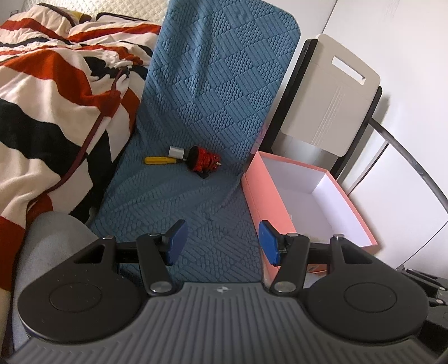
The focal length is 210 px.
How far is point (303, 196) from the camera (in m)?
0.696
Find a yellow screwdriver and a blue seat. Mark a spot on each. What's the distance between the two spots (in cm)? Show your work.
Yellow screwdriver: at (160, 160), depth ≈ 60.2 cm
Blue seat: at (196, 112), depth ≈ 57.8 cm
Offset across the image ≈ 17.4 cm
Depth offset = 60.2 - 57.8 = 2.4 cm
Total distance = sqrt(offset across the image^2 + depth offset^2) = sqrt(17.4^2 + 2.4^2) = 17.6 cm
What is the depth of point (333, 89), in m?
0.524
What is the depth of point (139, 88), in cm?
59.7
